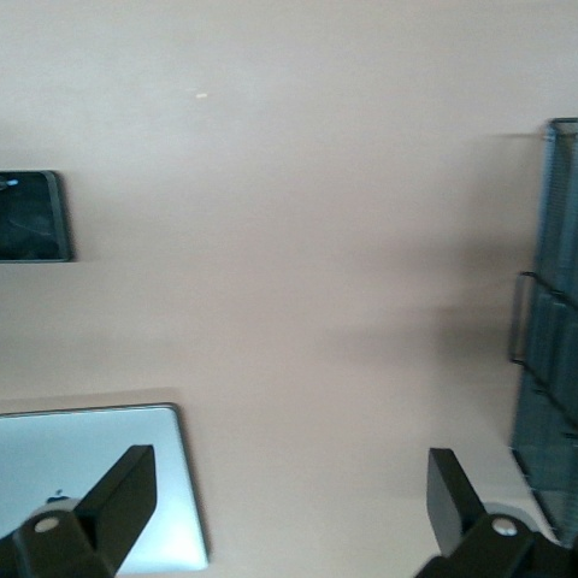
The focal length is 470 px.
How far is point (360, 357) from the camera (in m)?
0.463
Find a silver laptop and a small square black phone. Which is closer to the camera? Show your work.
Silver laptop: at (4, 464), depth ≈ 50.6 cm
Small square black phone: at (23, 204), depth ≈ 42.6 cm
Comparison: 42.6 < 50.6
Closer to the camera: small square black phone
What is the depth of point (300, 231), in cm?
43.1
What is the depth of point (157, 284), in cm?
45.0
